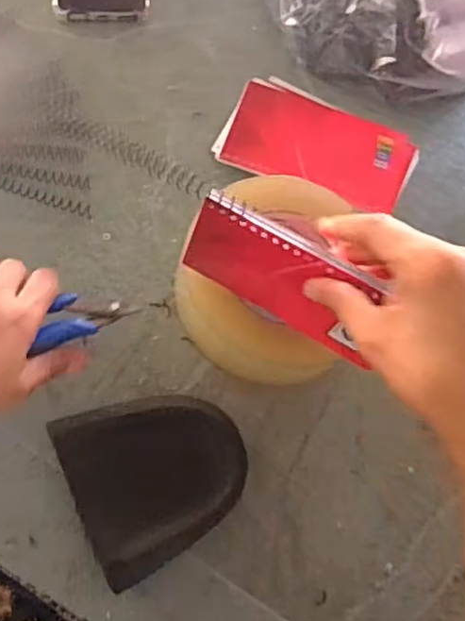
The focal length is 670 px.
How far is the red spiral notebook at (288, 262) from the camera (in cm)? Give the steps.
Opposite edges: (201, 204), (377, 302)
Physical size ≈ 11.4 cm
Apparent size = √((377 − 201)² + (302 − 204)²) = 201 px
Depth = focal length × physical size ÷ apparent size = 670 × 11.4 ÷ 201 = 38.0 cm
